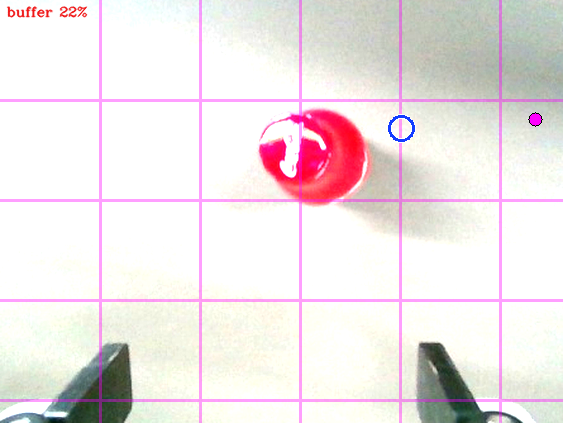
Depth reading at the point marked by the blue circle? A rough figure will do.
It's 35 centimetres away.
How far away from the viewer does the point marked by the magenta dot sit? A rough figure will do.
I'd say 33 centimetres.
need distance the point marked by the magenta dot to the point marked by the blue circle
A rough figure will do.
About 9 centimetres, straight-line.
